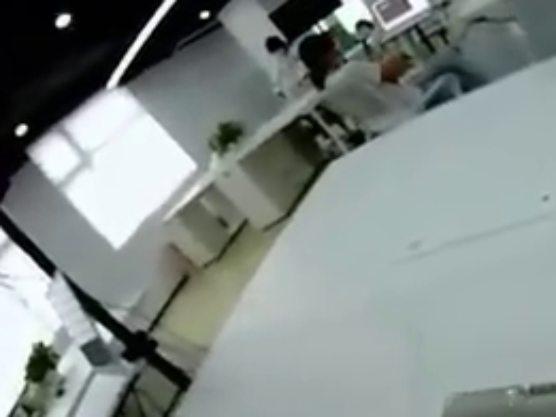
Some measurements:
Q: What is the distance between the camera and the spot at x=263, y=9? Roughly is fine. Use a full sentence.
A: Relative to the camera, the spot at x=263, y=9 sits at a depth of 570cm.
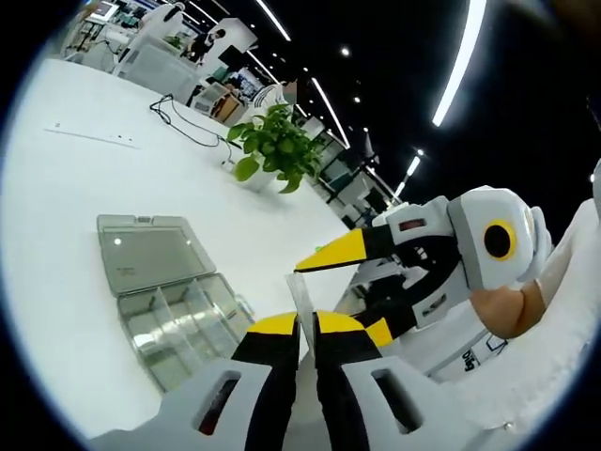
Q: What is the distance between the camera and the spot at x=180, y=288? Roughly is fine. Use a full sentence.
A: Relative to the camera, the spot at x=180, y=288 sits at a depth of 20cm.
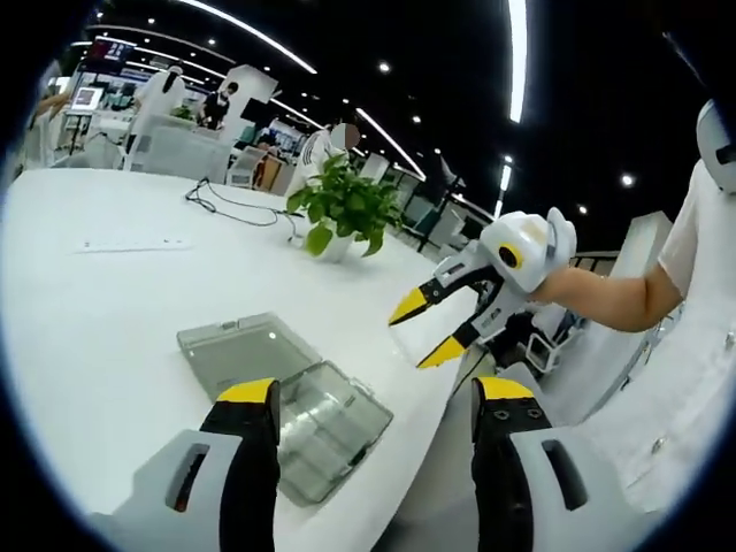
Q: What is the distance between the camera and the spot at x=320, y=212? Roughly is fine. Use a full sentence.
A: Relative to the camera, the spot at x=320, y=212 sits at a depth of 66cm.
